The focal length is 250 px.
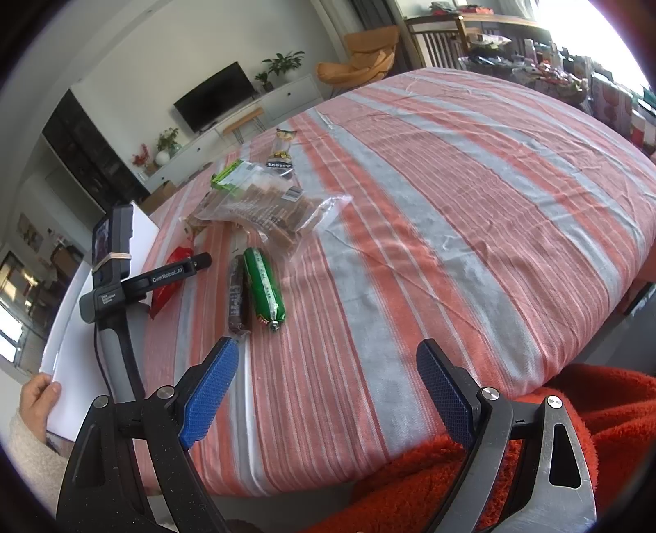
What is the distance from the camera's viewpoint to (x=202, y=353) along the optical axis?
0.712 ft

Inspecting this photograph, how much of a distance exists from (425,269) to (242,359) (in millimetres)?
162

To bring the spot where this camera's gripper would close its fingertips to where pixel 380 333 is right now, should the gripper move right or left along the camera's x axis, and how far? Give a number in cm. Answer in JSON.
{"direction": "right", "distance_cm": 3.6}

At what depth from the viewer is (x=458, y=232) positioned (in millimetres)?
181

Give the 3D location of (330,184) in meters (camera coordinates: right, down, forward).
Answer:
(0.007, -0.106, 0.297)

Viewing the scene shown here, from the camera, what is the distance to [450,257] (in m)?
0.17

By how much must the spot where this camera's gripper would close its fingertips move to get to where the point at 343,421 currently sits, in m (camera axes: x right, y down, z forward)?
(0.011, 0.056, 0.006)

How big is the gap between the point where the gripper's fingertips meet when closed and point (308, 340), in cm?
5.6

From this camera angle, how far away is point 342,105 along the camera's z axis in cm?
50.7

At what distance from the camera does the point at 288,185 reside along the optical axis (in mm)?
266

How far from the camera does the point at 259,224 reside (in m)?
0.24

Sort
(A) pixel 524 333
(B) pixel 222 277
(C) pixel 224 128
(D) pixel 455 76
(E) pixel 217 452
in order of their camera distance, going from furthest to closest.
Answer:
(C) pixel 224 128
(D) pixel 455 76
(B) pixel 222 277
(E) pixel 217 452
(A) pixel 524 333

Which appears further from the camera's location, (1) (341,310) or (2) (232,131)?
(2) (232,131)

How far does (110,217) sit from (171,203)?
1.612ft

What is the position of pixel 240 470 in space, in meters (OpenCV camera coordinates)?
(-0.061, 0.144, 0.132)

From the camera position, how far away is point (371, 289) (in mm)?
186

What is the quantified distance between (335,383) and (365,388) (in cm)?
2.1

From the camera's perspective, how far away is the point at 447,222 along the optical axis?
0.630 ft

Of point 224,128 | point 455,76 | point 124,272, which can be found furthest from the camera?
point 224,128

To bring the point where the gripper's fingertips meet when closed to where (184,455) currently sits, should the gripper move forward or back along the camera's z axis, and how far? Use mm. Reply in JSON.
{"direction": "back", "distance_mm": 85}

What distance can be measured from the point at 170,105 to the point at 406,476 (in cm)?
341.4

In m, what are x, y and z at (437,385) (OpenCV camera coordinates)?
(0.044, 0.045, 0.085)

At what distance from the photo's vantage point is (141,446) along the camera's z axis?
0.549ft

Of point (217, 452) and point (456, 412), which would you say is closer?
point (456, 412)

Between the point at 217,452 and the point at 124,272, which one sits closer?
the point at 217,452

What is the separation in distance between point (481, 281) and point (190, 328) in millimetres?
278

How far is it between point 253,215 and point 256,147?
0.40m
